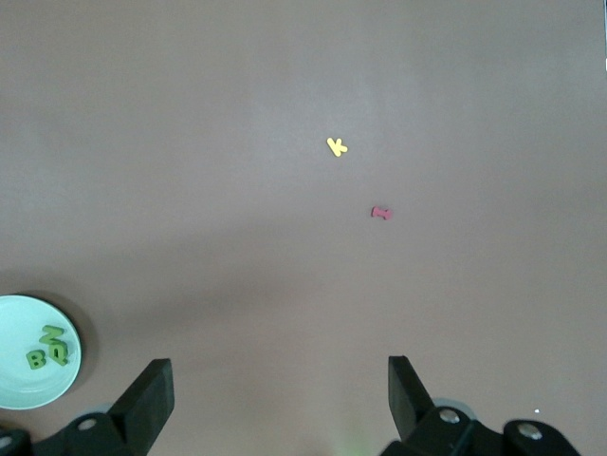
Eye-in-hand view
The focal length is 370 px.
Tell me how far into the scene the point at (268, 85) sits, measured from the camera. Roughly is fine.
23 inches.
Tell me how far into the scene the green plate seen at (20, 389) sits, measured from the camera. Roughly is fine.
25 inches.
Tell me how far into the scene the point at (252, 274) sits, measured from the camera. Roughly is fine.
25 inches.
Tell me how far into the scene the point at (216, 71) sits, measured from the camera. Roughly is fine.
23 inches.
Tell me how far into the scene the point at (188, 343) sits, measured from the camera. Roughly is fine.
25 inches.
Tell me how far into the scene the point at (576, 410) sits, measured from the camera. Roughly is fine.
29 inches.
